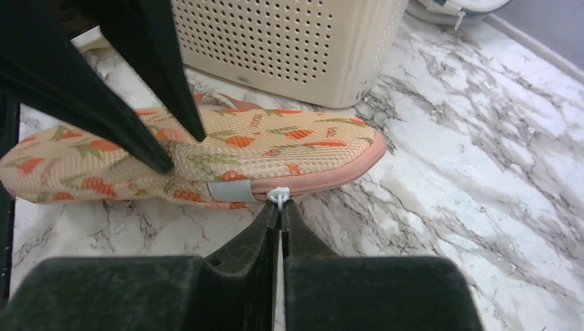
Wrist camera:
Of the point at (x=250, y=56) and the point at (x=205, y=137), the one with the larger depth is the point at (x=250, y=56).
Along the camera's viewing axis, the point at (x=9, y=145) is 32.4 cm out.
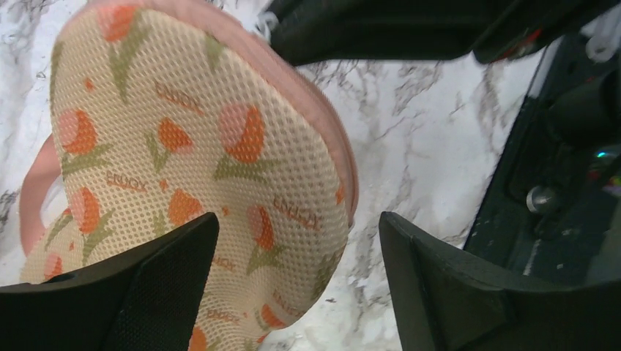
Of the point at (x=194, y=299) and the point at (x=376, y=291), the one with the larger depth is the point at (x=376, y=291).
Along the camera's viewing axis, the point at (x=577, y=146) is 30.8 cm out.
